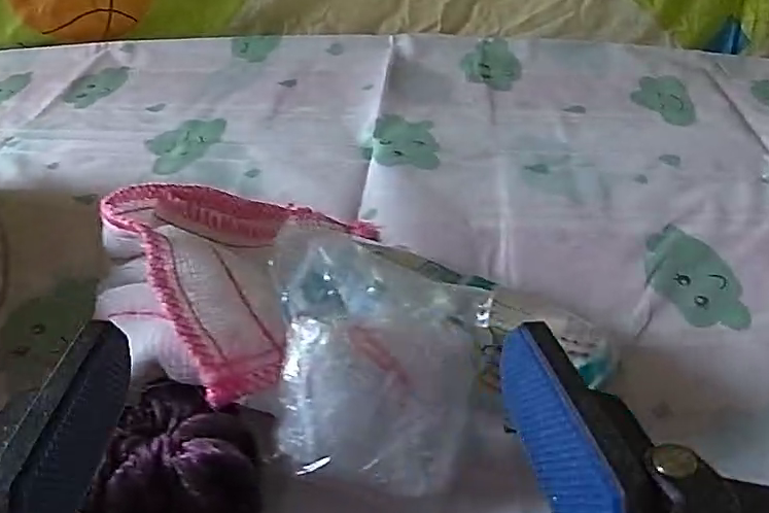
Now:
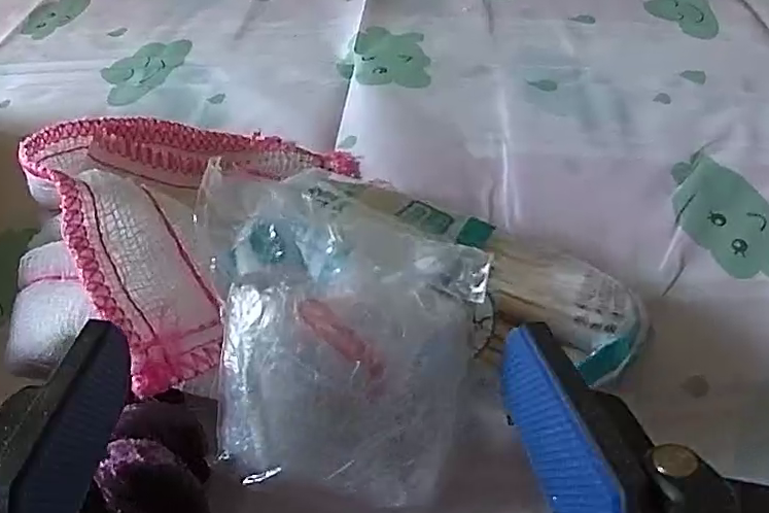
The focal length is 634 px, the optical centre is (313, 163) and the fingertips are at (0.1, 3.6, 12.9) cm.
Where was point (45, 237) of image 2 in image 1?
[117, 281]
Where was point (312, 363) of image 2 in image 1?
[358, 372]
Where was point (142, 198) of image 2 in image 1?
[208, 250]
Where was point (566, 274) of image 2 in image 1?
[551, 318]
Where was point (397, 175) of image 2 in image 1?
[413, 242]
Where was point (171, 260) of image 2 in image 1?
[233, 300]
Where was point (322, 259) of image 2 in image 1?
[361, 298]
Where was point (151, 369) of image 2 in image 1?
[222, 383]
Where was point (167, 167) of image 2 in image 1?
[220, 227]
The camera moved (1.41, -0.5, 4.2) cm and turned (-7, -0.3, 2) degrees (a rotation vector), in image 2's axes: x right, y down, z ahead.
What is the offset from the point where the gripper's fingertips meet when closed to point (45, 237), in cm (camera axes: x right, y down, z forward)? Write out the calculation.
In image 1: (117, 281)
Lens distortion: too large to triangulate
Estimated depth ≈ 18.9 cm
Right of the camera ≈ -8.5 cm
Down from the camera ≈ 2.4 cm
Offset = (right, down, depth) - fingertips = (-8.5, 2.4, 18.9) - (0.1, 3.6, 12.9) = (-8.6, -1.2, 6.0) cm
Would the fingertips close on that exact spot? no
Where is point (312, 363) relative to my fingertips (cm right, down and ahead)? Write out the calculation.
In image 1: (358, 372)
Lens distortion: small
With the camera's turn undone = (358, 372) rotated by (7, 0.3, -2) degrees = (366, 287)
Shift in y = 287 - 363 = -76 px
Pixels from centre = 287 - 163 = 124 px
Depth = (focal length * move down - pixels from centre * move ahead) / shift = (634 * (-0.5) - 124 * 4.2) / (-76) = (-317 - 520.8) / (-76) = -837.8 / (-76) = 11.0 cm
Right of the camera = (x - centre x) * depth / focal length = (312 - 313) * 11.0 / 634 = 0.0 cm
Down from the camera = (y - centre y) * depth / focal length = (363 - 163) * 11.0 / 634 = 3.5 cm
Offset = (right, down, depth) - fingertips = (0.0, 3.5, 11.0) - (0.1, 3.6, 12.9) = (-0.1, -0.1, -1.9) cm
Would the fingertips close on that exact spot? yes
